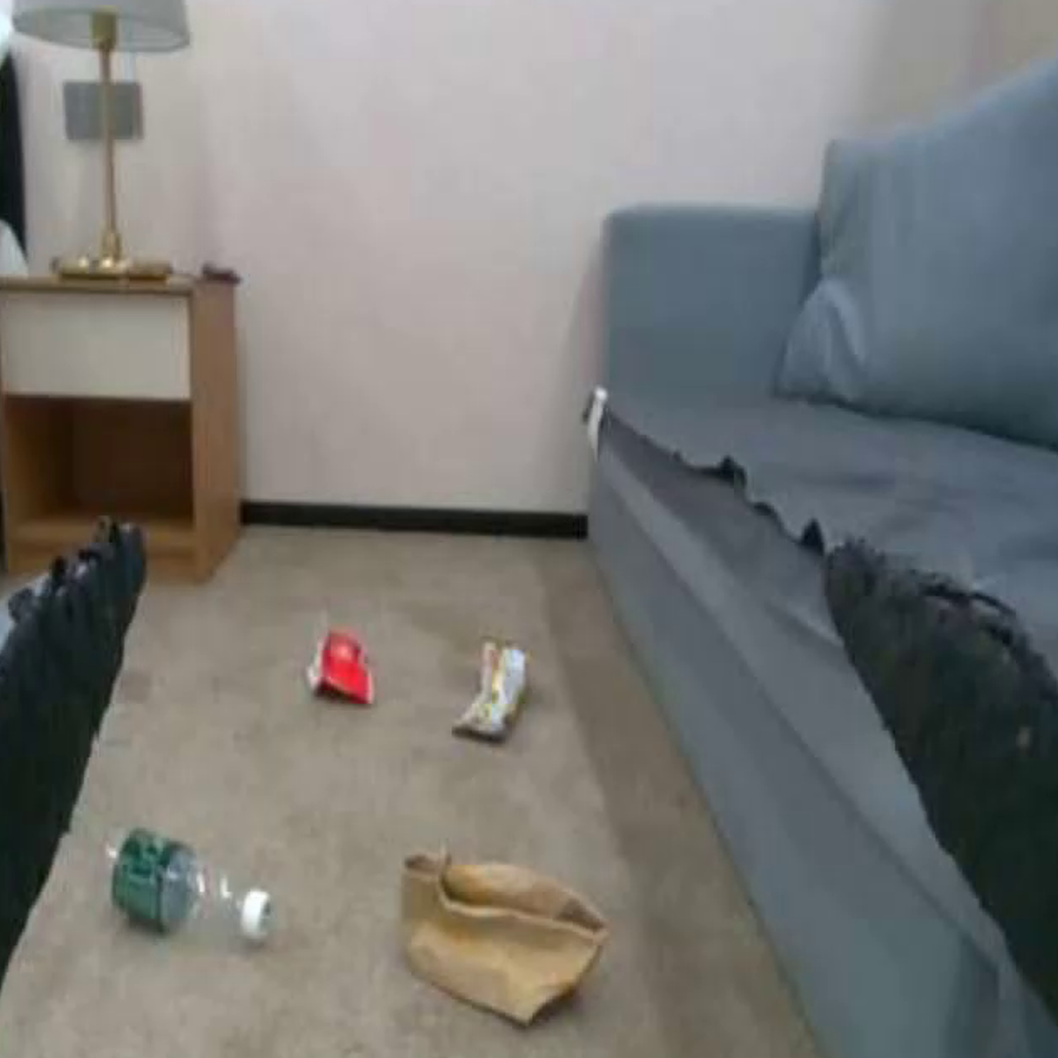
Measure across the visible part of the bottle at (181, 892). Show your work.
Physical size ≈ 16.1 cm
Opposite edges: (111, 857), (265, 935)
Size in pixels = √((265 − 111)² + (935 − 857)²) = 173 px
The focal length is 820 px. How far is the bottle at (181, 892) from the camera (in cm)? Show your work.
Distance from the camera = focal length × physical size ÷ size in pixels = 820 × 16.1 ÷ 173 = 76.3 cm
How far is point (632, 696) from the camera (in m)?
1.276
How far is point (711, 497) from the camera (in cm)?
94.6
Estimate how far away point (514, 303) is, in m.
1.899
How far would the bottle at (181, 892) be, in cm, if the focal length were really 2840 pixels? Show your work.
Distance from the camera = focal length × physical size ÷ size in pixels = 2840 × 16.1 ÷ 173 = 264.3 cm
